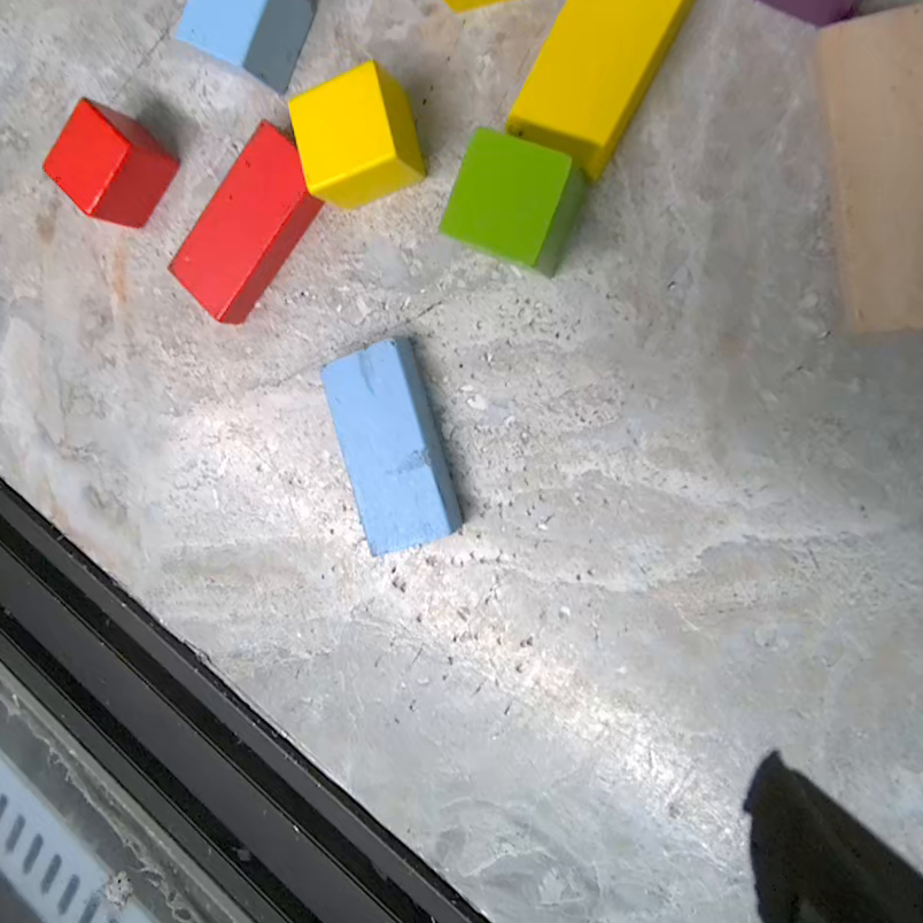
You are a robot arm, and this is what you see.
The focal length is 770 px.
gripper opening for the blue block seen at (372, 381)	31 millimetres
